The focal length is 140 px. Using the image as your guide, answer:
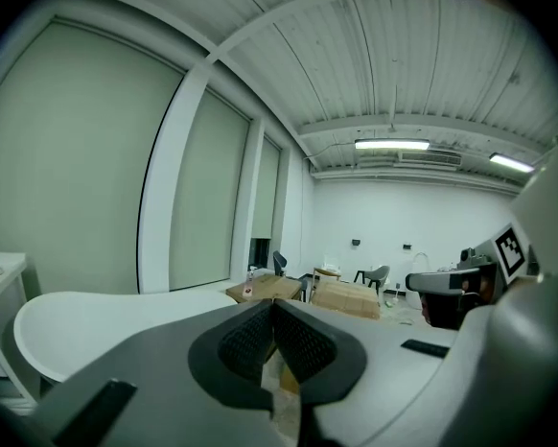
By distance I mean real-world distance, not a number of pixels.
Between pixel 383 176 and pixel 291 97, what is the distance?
9.230 feet

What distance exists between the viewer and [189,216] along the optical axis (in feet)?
4.19

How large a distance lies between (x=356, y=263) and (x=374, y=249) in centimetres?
54.0

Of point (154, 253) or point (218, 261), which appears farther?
point (218, 261)

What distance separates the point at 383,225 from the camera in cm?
307.6

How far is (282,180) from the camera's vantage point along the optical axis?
102.24 inches

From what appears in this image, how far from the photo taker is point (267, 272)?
7.551ft

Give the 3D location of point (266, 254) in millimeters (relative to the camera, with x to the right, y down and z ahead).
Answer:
(-232, 568, 2588)

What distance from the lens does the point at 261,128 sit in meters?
1.80

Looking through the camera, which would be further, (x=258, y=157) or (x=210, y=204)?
(x=258, y=157)

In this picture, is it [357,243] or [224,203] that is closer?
[224,203]

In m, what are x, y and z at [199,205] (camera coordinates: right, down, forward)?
(-0.812, -0.187, 1.370)

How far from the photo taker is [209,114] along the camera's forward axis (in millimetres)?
1311

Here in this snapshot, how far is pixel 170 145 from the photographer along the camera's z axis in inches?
35.37

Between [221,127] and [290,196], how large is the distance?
1.60m

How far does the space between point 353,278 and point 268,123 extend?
3693 mm

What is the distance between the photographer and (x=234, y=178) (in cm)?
175.1
